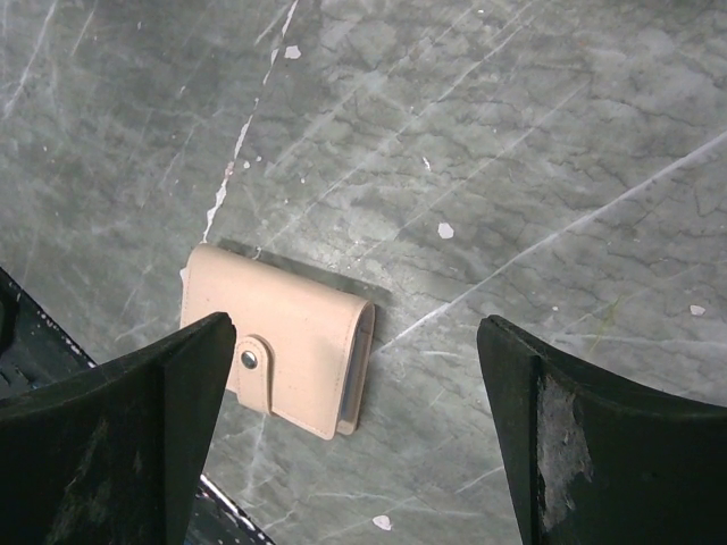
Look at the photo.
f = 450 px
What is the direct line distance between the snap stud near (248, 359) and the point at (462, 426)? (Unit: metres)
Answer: 0.110 metres
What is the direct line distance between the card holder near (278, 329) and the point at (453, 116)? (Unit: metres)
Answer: 0.127 metres
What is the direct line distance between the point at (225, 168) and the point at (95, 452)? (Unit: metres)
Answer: 0.188 metres
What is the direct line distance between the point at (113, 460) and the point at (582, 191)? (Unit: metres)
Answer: 0.168 metres
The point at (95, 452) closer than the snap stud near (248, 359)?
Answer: yes
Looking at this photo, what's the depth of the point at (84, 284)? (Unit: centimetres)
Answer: 31.1 centimetres
